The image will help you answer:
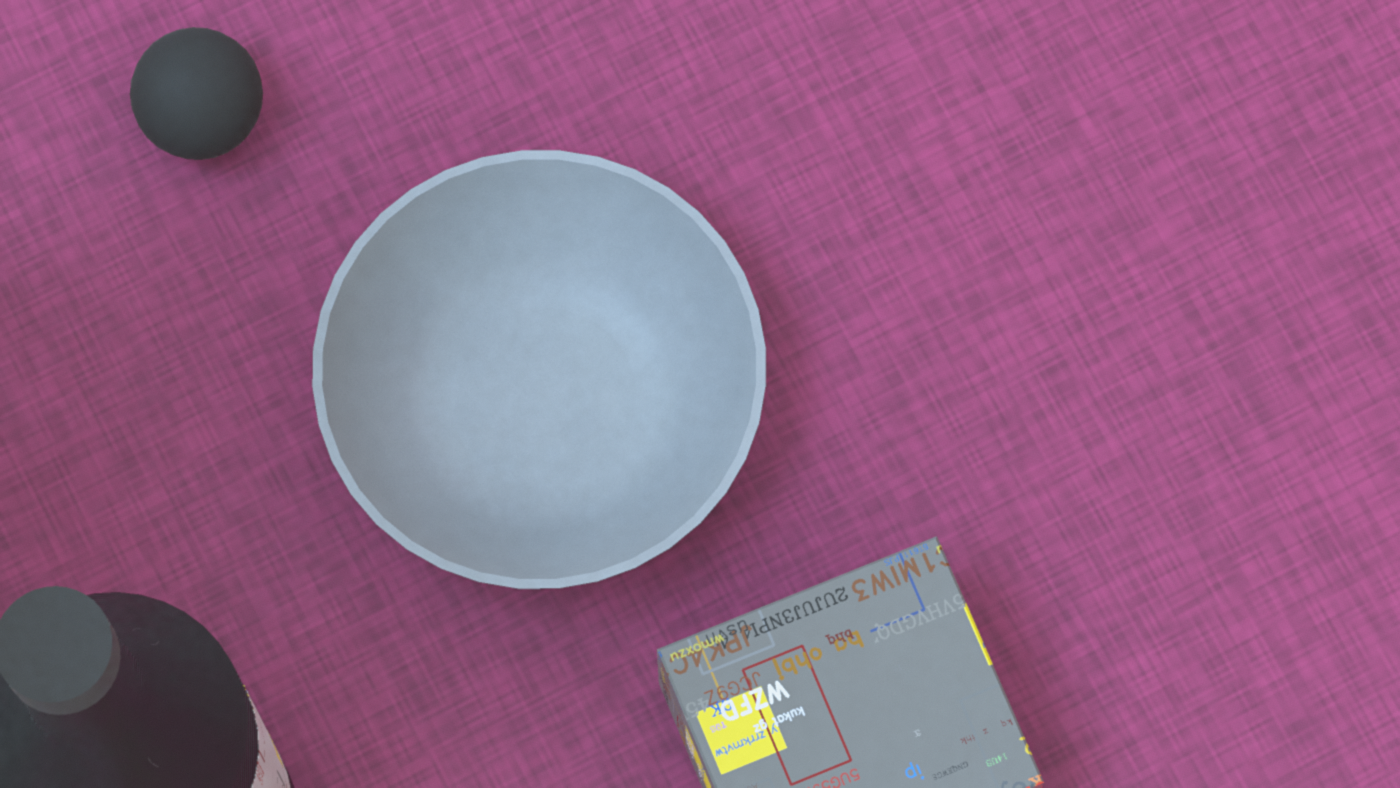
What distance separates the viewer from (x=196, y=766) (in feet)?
4.187

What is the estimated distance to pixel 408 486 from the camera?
4.879 feet

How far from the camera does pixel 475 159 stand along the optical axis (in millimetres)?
1533

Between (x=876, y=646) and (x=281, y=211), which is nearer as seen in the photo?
(x=876, y=646)

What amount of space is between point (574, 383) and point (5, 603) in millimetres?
195

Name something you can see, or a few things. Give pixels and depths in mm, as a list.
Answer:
- bowl (539, 369): 1511 mm

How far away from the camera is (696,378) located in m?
1.500

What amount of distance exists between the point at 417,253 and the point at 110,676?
13.09 inches

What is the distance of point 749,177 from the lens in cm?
153.1

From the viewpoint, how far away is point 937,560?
1.441 m

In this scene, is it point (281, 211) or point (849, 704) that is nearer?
point (849, 704)

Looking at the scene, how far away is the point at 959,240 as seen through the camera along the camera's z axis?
1.525 metres

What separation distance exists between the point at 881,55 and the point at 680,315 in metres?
0.115

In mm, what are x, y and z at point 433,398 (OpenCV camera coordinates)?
(-86, 1, 1508)

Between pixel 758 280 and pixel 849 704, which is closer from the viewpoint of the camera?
pixel 849 704

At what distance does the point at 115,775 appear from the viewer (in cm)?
125.5

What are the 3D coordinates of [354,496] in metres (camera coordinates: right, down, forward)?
(-0.108, 0.032, 1.461)

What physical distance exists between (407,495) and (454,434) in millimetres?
32
